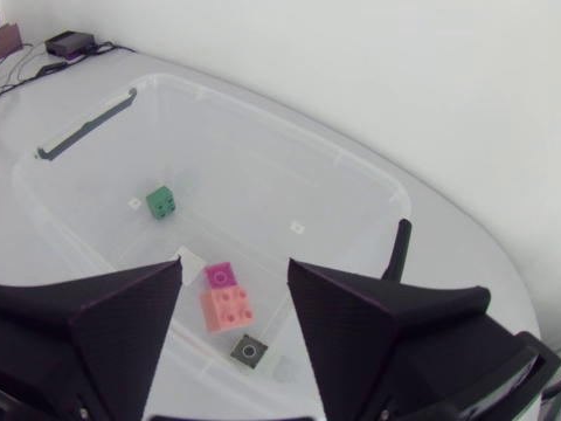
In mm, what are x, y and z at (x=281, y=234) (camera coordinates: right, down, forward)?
(1, 27, 300)

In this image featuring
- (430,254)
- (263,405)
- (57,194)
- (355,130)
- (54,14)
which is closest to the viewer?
(263,405)

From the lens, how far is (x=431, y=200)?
0.487 metres

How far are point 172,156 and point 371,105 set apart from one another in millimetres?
385

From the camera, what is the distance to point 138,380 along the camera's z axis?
65mm

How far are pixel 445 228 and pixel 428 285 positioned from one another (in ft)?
0.480

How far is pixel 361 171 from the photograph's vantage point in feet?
0.694

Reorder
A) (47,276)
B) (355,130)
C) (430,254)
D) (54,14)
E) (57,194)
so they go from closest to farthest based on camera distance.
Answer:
1. (57,194)
2. (47,276)
3. (430,254)
4. (355,130)
5. (54,14)

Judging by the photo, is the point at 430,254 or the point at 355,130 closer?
the point at 430,254

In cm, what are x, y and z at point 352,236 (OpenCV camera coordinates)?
(6.9, 2.5, 24.8)

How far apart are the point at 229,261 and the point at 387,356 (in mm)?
284

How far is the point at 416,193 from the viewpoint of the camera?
48.5 centimetres

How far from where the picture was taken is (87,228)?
26.3cm

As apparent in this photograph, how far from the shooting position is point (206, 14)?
465mm

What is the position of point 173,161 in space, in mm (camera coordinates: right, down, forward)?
(-129, -59, 301)

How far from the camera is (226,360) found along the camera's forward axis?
0.252m

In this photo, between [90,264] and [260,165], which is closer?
[90,264]

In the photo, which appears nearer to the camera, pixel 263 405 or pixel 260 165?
pixel 263 405

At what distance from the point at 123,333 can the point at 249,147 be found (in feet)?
0.682

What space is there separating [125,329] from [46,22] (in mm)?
1559

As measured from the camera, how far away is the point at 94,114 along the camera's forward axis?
0.627 feet

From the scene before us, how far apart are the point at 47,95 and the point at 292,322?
29.63 inches

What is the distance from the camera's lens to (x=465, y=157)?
436 mm
